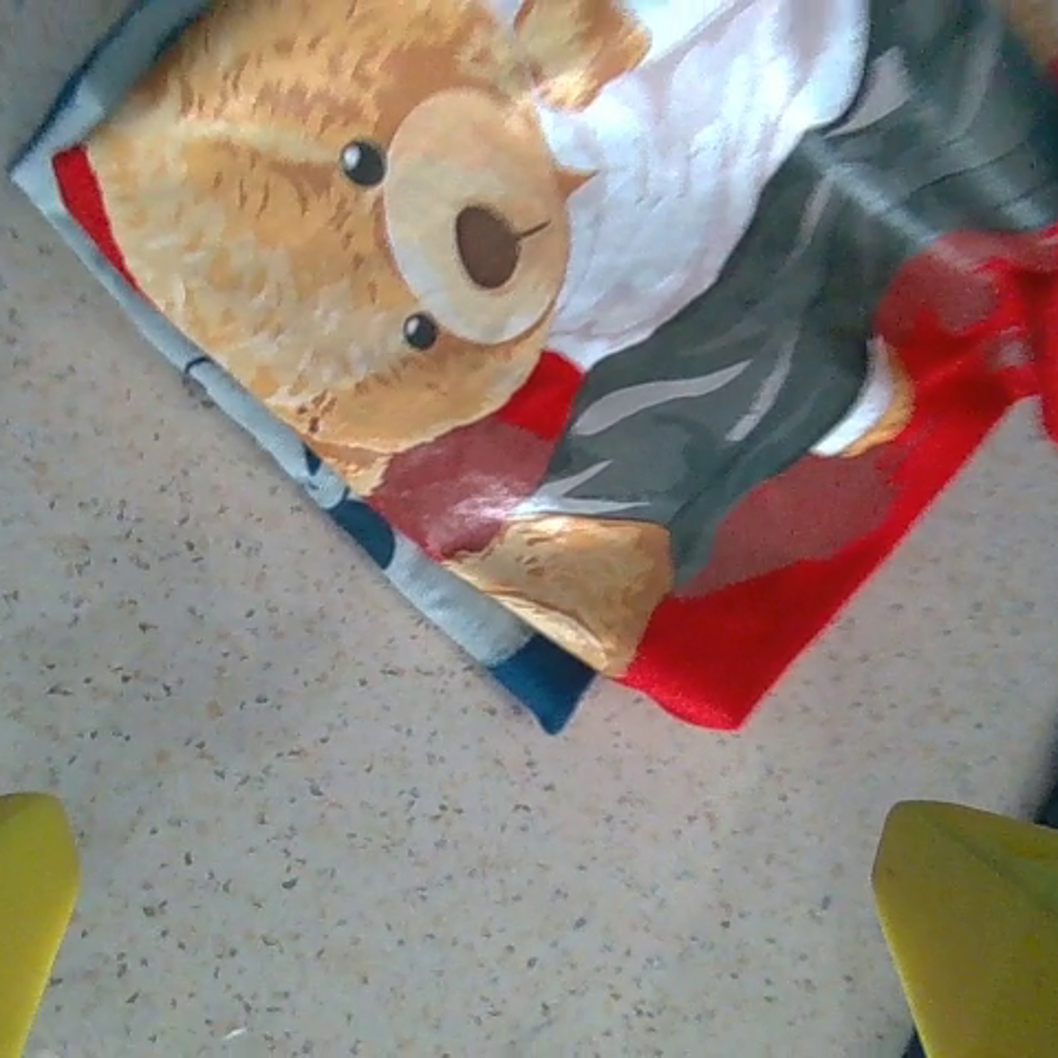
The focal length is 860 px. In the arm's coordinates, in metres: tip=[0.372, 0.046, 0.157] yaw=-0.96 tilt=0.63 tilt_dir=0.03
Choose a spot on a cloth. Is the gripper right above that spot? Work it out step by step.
Cloth: pixel (565, 331)
Spot straight below the gripper: (269, 676)
Gap right in the picture ~ 0.060 m
Gap up in the picture ~ 0.085 m
Picture right, in the arm's axes = (cos(yaw), sin(yaw)) = (cos(-0.96), sin(-0.96)) = (0.574, -0.819)
Picture up, in the arm's axes = (-sin(yaw), cos(yaw)) = (0.819, 0.574)
Move = gap right * picture right + gap up * picture up = 0.060 * (0.574, -0.819) + 0.085 * (0.819, 0.574) = (0.104, 0.000) m
New position = tip + move = (0.372, 0.046) + (0.104, 0.000) = (0.476, 0.046) m
Length of the move = sqrt(0.104**2 + 0.000**2) = 0.104 m
Lined up (within 0.02 m)? 0.104 >= 0.02, so no
